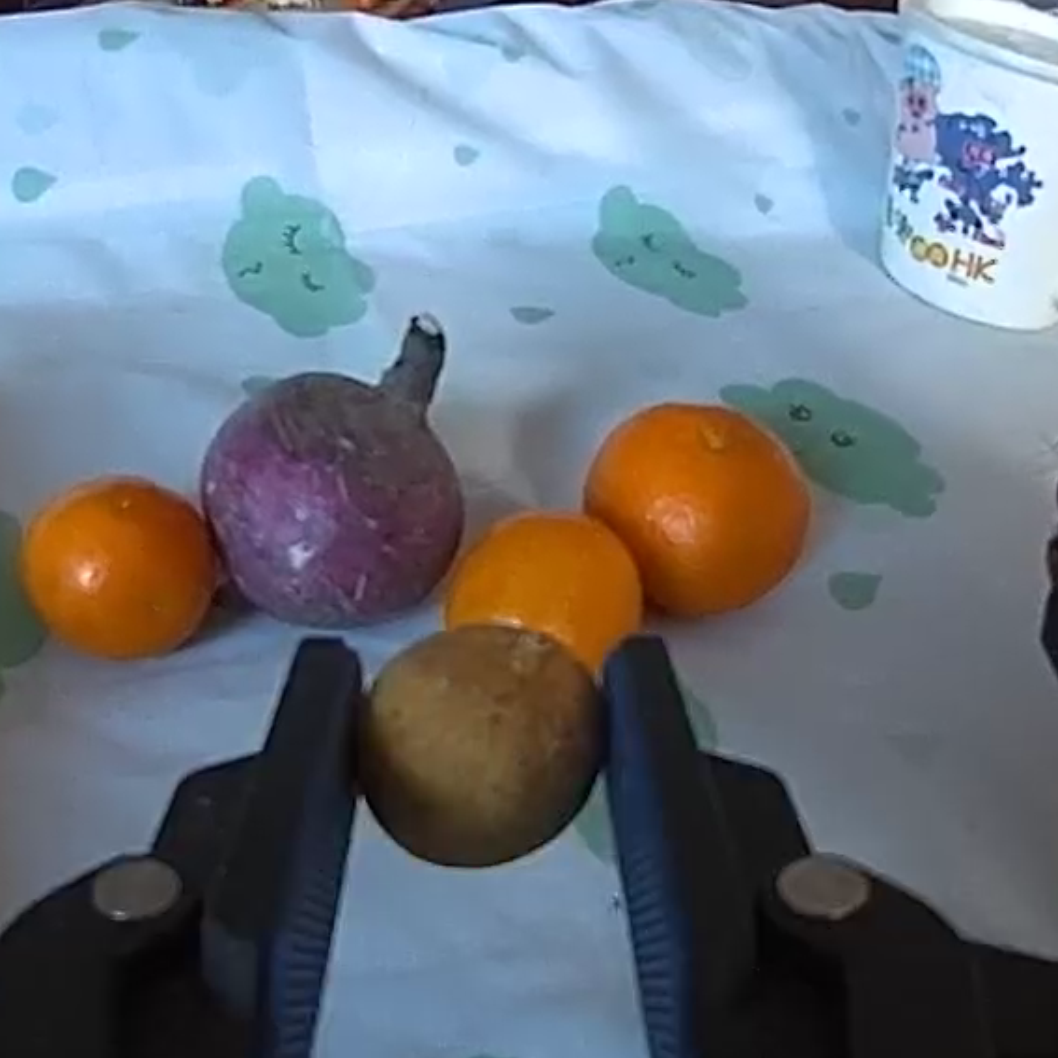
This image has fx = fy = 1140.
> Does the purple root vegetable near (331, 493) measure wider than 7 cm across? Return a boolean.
False
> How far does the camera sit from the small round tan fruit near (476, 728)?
About 105 mm from the camera.
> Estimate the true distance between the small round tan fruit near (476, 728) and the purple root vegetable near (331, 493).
Approximately 100 mm.
